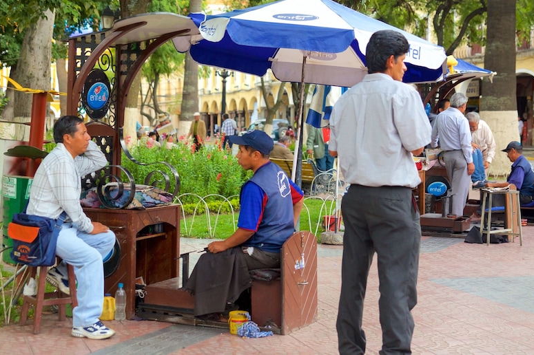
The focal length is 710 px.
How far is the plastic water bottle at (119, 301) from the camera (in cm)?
557.4
